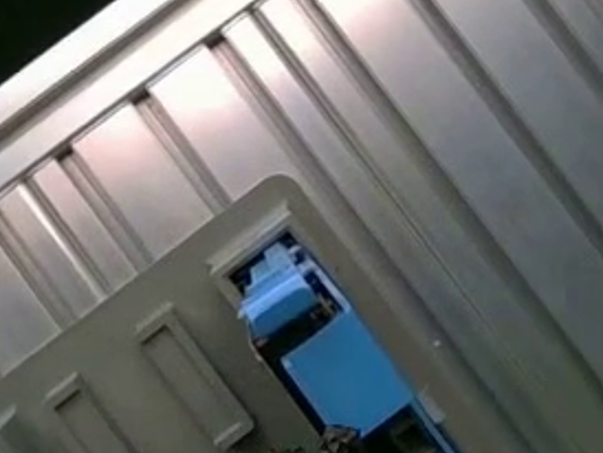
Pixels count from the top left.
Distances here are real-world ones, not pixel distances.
Calculate the distance from the point at (331, 201) to the point at (353, 152). Roughly 2.2 cm in a straight line.
Estimate the distance that separates the point at (53, 390) and the point at (71, 258). About 5.2 cm.
Let me know the depth of the point at (157, 234). Roughly 35.9 cm.
Estimate, in the real 3D scene, the distance from the point at (157, 234) to the point at (245, 75). Estimated: 7.5 cm.
Checking: how far is the point at (353, 152) from my camera right now? It's 36.4 cm away.
At what distance from the camera does the point at (331, 201) appear? The depth is 36.4 cm.
I want to know how far the point at (53, 390) is from the camera. It's 34.8 cm away.
How far does the point at (218, 214) lie from the point of view of this shot? That's 35.5 cm.
